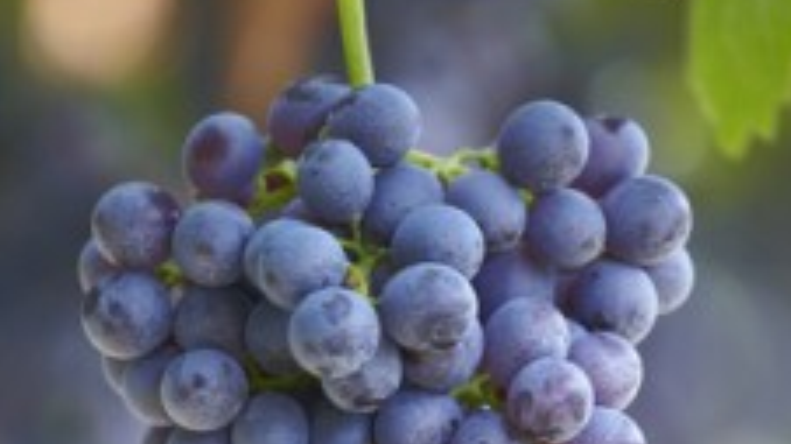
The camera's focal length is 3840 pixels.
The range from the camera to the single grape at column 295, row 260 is 60.5 cm.
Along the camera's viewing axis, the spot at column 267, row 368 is 62.7 cm out.
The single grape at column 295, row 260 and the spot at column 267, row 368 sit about 2.8 cm from each other.
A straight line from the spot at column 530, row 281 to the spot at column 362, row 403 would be 3.7 cm long.
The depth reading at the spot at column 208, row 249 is 62.0 cm.
